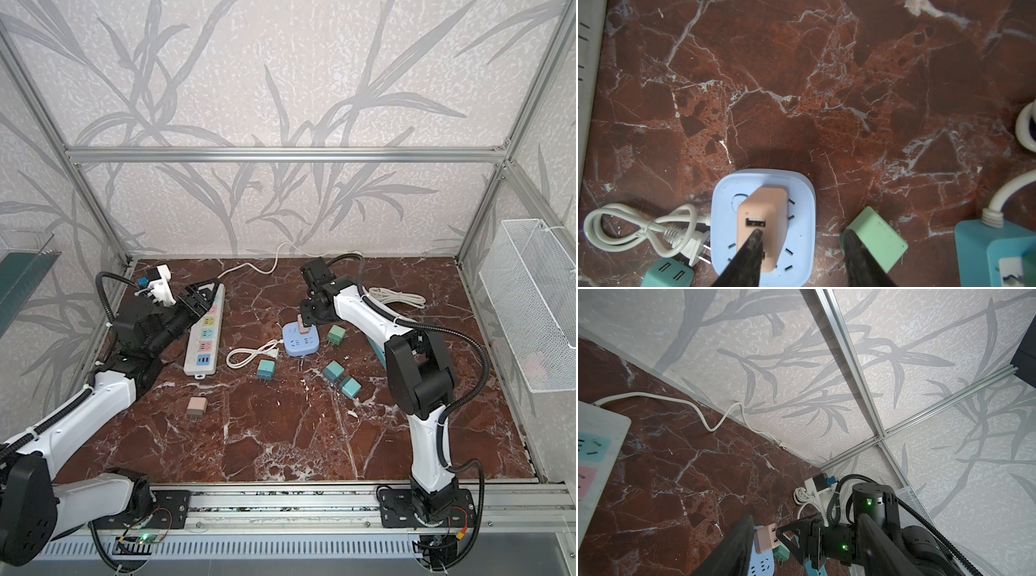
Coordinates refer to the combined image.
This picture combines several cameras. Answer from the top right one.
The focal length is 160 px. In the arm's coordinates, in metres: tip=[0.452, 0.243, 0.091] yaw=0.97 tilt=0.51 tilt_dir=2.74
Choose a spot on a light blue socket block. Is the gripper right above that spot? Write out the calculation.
Light blue socket block: pixel (801, 196)
Spot straight below the gripper: (805, 206)
Offset right in the image ≈ -0.003 m
Offset up in the image ≈ 0.009 m
Image right, in the arm's axes = (cos(yaw), sin(yaw)) = (cos(0.97), sin(0.97)) = (0.565, 0.825)
Image up, in the arm's axes = (-sin(yaw), cos(yaw)) = (-0.825, 0.565)
Move = offset right * image right + offset up * image up = -0.003 * (0.565, 0.825) + 0.009 * (-0.825, 0.565) = (-0.009, 0.003) m
New position = tip + move = (0.452, 0.243) + (-0.009, 0.003) = (0.443, 0.246) m
Distance to move = sqrt((-0.009)^2 + 0.003^2) = 0.009 m
Lined up (within 0.02 m)? 0.009 < 0.02, so yes
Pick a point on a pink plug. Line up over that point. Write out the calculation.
Pink plug: pixel (762, 224)
Spot straight below the gripper: (805, 206)
Offset right in the image ≈ -0.023 m
Offset up in the image ≈ 0.005 m (measured parallel to the ground, though from here the point appears below the landing spot)
Image right, in the arm's axes = (cos(yaw), sin(yaw)) = (cos(0.97), sin(0.97)) = (0.565, 0.825)
Image up, in the arm's axes = (-sin(yaw), cos(yaw)) = (-0.825, 0.565)
Move = offset right * image right + offset up * image up = -0.023 * (0.565, 0.825) + 0.005 * (-0.825, 0.565) = (-0.017, -0.016) m
New position = tip + move = (0.452, 0.243) + (-0.017, -0.016) = (0.435, 0.227) m
Distance to move = sqrt((-0.017)^2 + (-0.016)^2) = 0.023 m
Lined up to begin with (within 0.02 m)? 0.023 >= 0.02, so no
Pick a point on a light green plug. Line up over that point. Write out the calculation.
Light green plug: pixel (879, 242)
Spot straight below the gripper: (805, 206)
Offset right in the image ≈ 0.065 m
Offset up in the image ≈ -0.028 m
Image right, in the arm's axes = (cos(yaw), sin(yaw)) = (cos(0.97), sin(0.97)) = (0.565, 0.825)
Image up, in the arm's axes = (-sin(yaw), cos(yaw)) = (-0.825, 0.565)
Move = offset right * image right + offset up * image up = 0.065 * (0.565, 0.825) + (-0.028) * (-0.825, 0.565) = (0.060, 0.038) m
New position = tip + move = (0.452, 0.243) + (0.060, 0.038) = (0.512, 0.281) m
Distance to move = sqrt(0.060^2 + 0.038^2) = 0.071 m
Lined up to begin with (within 0.02 m)? 0.071 >= 0.02, so no
